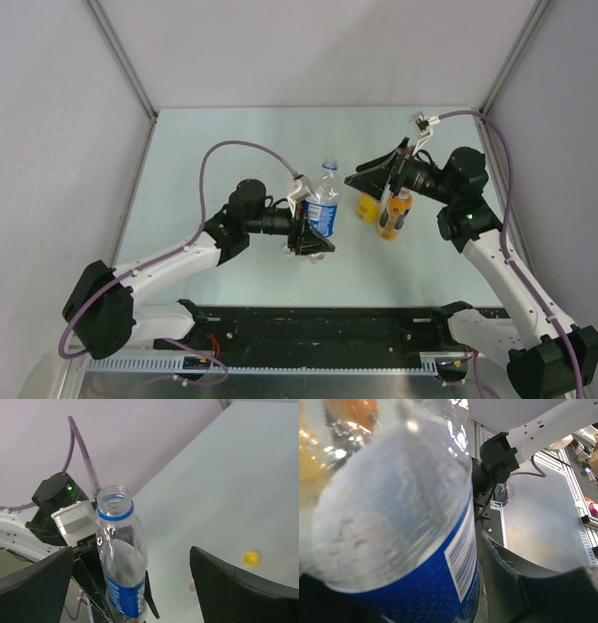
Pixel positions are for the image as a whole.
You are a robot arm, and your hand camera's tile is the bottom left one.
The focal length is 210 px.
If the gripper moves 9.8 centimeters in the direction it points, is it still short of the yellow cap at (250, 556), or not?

yes

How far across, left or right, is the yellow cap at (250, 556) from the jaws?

right: 24.3 centimeters

